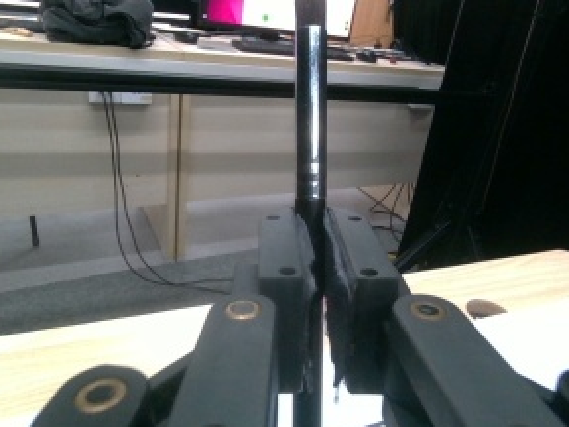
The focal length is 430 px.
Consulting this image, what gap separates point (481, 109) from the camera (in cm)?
135.1

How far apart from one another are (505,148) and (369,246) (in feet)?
5.12

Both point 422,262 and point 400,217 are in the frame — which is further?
point 400,217

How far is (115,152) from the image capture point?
1.28m

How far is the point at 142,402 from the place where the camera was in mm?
56

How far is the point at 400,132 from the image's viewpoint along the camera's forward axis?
1827 mm

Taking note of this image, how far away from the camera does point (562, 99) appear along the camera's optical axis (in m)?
1.31

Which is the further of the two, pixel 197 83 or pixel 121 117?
pixel 121 117

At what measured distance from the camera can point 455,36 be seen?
1.24m

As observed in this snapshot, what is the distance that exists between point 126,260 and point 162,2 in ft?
3.04

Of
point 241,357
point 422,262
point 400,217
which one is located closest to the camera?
point 241,357

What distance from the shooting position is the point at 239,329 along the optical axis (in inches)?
2.60

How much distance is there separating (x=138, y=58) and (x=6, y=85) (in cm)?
43.1

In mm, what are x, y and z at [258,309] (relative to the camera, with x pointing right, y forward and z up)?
(-4, 71, -16)

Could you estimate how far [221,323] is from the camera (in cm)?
6.7

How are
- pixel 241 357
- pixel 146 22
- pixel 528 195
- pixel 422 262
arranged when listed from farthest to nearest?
1. pixel 422 262
2. pixel 528 195
3. pixel 146 22
4. pixel 241 357

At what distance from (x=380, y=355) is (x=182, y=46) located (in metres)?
1.41

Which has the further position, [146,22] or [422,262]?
[422,262]

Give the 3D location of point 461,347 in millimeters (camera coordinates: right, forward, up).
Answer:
(26, 64, -20)

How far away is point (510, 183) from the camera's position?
145.8 cm

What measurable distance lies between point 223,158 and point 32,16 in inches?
29.56

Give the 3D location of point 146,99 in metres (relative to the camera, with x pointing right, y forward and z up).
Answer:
(-0.413, 1.263, 0.341)
